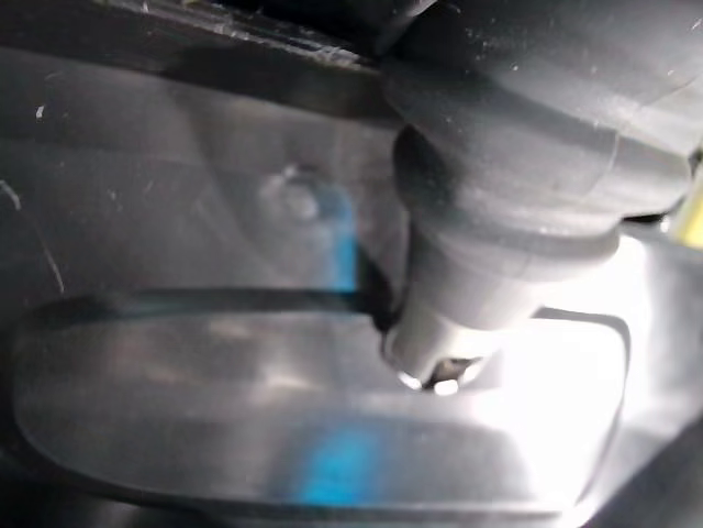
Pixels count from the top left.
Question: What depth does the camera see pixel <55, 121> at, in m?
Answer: The depth is 0.07 meters.

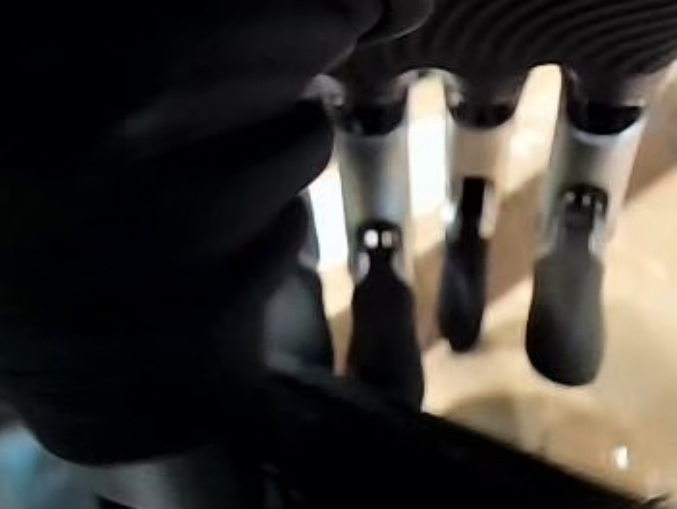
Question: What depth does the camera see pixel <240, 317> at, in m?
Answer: The depth is 0.07 meters.

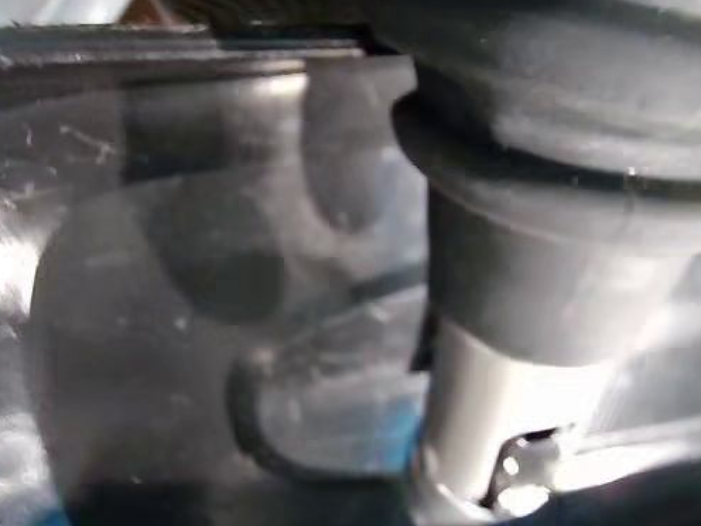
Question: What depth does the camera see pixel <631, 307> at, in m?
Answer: The depth is 0.08 meters.

